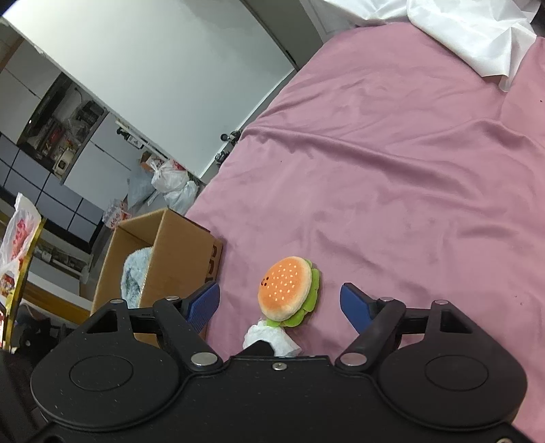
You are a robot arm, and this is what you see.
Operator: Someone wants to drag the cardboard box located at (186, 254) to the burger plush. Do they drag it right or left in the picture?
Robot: Right
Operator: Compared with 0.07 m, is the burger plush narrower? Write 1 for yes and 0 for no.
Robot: 1
